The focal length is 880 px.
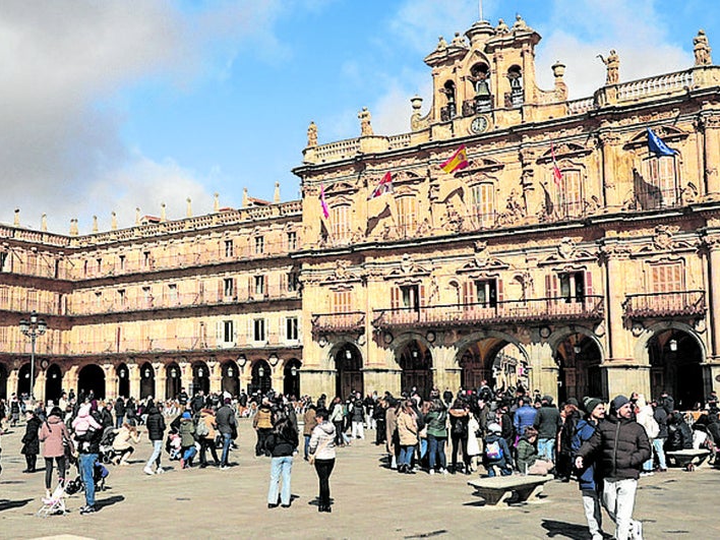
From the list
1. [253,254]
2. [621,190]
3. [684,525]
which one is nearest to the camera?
[684,525]

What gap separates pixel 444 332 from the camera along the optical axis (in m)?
44.1

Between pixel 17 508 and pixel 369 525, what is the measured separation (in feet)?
22.0

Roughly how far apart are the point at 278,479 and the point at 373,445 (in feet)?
45.3

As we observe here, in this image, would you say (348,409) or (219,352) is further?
(219,352)

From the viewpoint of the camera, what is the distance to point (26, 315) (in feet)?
206

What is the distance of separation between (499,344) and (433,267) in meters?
6.38

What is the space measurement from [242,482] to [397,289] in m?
27.3

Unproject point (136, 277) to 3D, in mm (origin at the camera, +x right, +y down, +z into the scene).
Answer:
(-16386, 523, 64511)

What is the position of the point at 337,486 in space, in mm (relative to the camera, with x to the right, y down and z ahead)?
(-480, 4551, 18426)

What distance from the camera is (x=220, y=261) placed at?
60.1 metres

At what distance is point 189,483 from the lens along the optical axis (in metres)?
19.3

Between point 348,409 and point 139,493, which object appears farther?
point 348,409

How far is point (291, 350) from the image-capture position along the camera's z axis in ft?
181

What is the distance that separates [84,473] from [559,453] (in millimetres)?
8386

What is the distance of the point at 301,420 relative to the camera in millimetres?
42118

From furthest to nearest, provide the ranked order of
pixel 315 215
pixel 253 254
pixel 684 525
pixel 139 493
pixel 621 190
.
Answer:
pixel 253 254 → pixel 315 215 → pixel 621 190 → pixel 139 493 → pixel 684 525

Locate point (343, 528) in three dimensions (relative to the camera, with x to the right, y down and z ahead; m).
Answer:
(-0.25, 3.89, 13.22)

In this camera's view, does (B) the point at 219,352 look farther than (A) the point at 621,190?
Yes

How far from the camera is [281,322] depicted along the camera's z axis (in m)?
56.4

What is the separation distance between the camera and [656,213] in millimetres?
38333

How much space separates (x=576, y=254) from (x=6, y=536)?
32.0m

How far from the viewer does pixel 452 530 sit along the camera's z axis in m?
12.9
